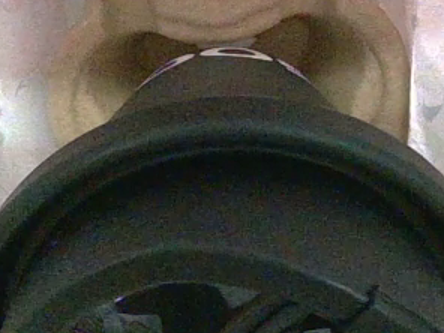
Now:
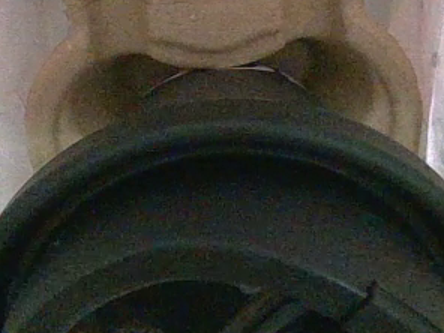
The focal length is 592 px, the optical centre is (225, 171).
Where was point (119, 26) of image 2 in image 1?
[130, 2]
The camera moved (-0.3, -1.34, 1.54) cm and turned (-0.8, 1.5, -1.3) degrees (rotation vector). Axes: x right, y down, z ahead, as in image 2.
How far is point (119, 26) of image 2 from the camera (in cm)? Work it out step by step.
Same point in image 1: (130, 2)
Lens distortion: small
Corrected for the turn = (130, 2) rotated by (0.8, -1.5, 1.3) degrees = (118, -10)
Shift in y = -10 - 26 = -36 px
Pixels from centre = -10 - 171 = -181 px
Depth = (focal length · move down - pixels from centre · move ahead) / shift = (592 · (-1.34) - (-181) · 1.54) / (-36) = (-793.28 - (-278.74)) / (-36) = -514.54 / (-36) = 14.3 cm
